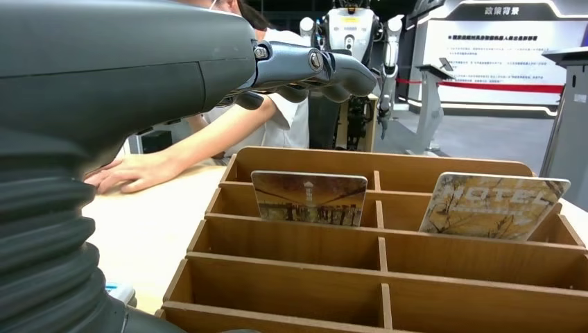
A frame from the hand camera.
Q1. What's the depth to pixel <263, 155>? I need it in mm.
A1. 232 millimeters

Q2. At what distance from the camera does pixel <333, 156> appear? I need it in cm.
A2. 22.6 centimeters

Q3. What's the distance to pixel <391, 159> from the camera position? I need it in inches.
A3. 8.7 inches

